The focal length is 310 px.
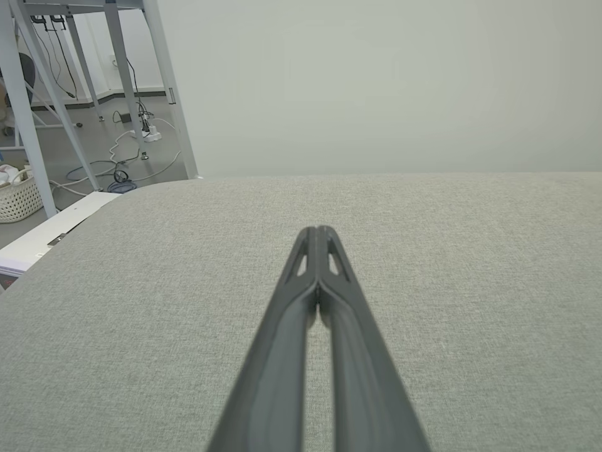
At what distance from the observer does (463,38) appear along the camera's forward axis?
0.560 m

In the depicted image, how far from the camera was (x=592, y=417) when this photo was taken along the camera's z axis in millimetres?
182

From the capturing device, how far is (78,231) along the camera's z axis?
1.372 feet

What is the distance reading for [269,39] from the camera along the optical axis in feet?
1.932

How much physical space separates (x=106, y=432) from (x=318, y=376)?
0.144 metres

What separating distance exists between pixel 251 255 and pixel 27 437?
0.210m

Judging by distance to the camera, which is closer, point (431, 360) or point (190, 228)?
point (431, 360)

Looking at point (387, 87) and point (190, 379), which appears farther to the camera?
point (387, 87)

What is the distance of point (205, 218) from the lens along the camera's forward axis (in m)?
0.387

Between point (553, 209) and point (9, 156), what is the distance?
8.205ft

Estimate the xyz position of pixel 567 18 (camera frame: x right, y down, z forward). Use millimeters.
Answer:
(499, -388, 525)

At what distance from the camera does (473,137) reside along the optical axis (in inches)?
26.32

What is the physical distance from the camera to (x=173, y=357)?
0.235 meters

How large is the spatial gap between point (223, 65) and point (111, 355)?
1.913 feet

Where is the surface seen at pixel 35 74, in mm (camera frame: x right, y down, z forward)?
(-1855, -1057, 2032)

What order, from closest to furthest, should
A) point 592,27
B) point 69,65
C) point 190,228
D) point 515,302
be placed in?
point 515,302 → point 190,228 → point 592,27 → point 69,65

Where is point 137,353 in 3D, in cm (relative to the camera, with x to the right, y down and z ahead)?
(-12.8, 10.0, 24.0)

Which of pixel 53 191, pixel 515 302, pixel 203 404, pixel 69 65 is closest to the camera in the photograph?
pixel 203 404

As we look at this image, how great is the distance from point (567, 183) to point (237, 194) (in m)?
0.479

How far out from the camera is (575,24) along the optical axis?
0.529m

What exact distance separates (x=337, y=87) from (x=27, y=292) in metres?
0.603

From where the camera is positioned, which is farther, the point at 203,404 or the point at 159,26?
the point at 159,26

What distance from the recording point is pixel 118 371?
0.751 ft
